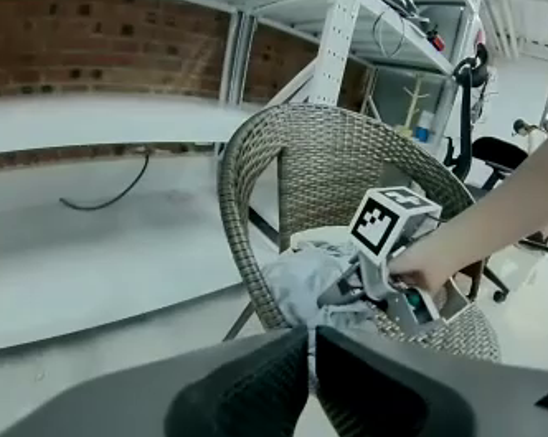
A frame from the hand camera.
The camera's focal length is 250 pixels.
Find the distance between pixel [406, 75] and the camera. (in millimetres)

Looks like 1275 mm.

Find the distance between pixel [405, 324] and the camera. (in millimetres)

Looks like 241 mm.

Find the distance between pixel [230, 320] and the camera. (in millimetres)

Looks like 797 mm.

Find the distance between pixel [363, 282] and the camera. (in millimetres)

Looks like 270 mm.

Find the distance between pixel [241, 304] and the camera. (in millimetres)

Looks like 866 mm.

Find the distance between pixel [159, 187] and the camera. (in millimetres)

Looks like 1084 mm.

